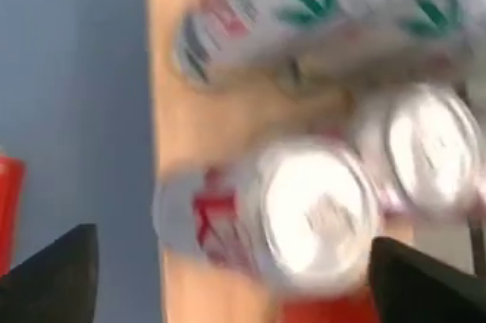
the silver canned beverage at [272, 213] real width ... 5.2 centimeters
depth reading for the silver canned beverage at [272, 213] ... 16.8 centimeters
